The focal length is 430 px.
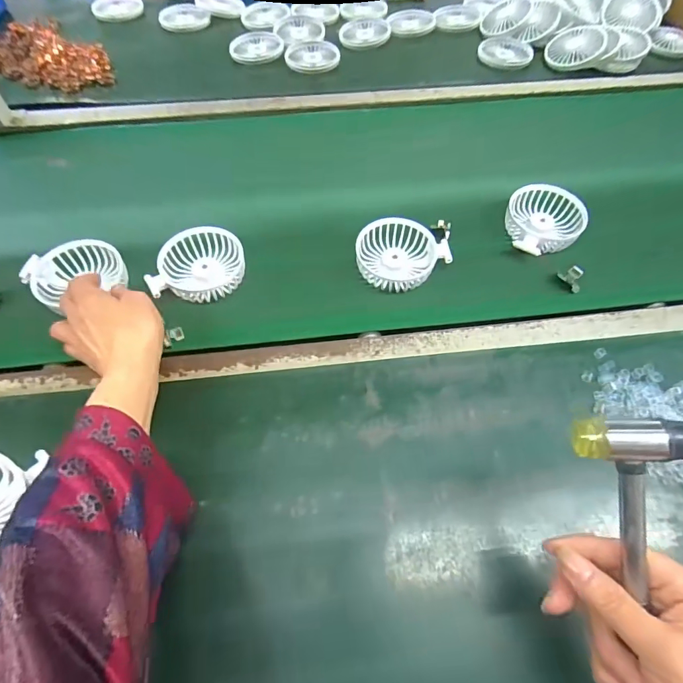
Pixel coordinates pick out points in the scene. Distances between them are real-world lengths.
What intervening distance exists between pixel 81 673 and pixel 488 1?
103.3 centimetres

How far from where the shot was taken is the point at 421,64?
0.687 metres

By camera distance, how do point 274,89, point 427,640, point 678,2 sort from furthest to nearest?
point 678,2 → point 274,89 → point 427,640

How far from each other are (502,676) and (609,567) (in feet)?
0.405

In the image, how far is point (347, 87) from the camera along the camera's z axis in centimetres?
65.3

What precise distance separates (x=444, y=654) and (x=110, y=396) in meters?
0.306

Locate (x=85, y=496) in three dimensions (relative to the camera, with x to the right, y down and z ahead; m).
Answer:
(-0.144, 0.087, 0.240)

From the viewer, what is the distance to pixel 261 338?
474 mm

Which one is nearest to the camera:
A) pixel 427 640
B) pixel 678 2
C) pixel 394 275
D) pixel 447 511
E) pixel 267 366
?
pixel 427 640

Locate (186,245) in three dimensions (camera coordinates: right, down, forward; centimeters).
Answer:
(-17.2, -10.7, 47.6)

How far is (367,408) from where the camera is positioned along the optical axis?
39.5 cm

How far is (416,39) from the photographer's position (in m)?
0.720

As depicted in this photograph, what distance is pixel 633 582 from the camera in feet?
0.818

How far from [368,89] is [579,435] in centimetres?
60.9

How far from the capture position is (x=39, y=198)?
0.581 m

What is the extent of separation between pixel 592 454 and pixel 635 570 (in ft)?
0.238

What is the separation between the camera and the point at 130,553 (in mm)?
246

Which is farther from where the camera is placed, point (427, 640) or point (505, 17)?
point (505, 17)

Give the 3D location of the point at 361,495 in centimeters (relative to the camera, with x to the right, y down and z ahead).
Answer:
(1.7, 12.9, 35.7)

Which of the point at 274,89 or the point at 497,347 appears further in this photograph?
the point at 274,89

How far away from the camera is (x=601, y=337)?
43.7 cm

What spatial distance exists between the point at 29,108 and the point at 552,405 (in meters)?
0.798

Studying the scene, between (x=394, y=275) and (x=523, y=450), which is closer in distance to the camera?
(x=523, y=450)
